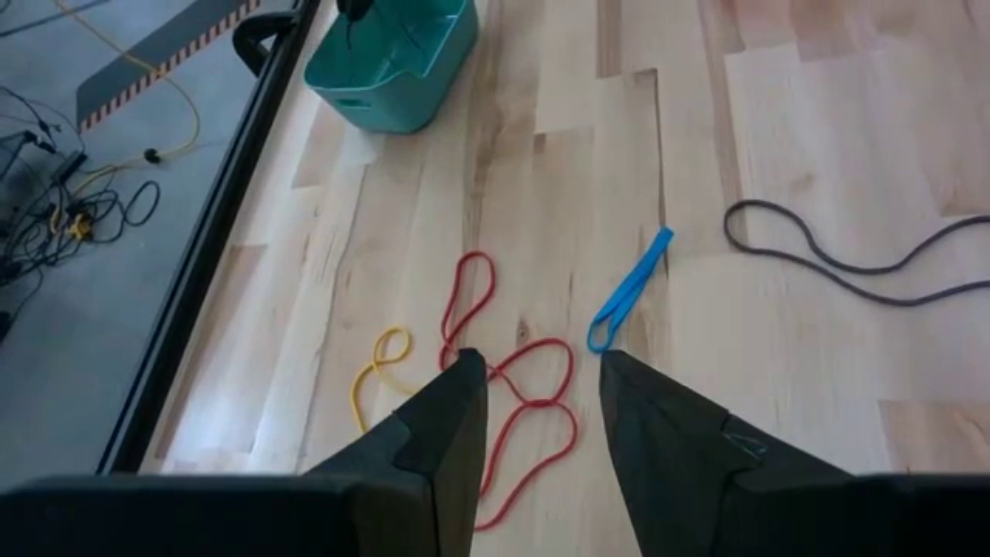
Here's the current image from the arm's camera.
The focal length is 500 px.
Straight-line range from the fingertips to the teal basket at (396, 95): 32 centimeters.
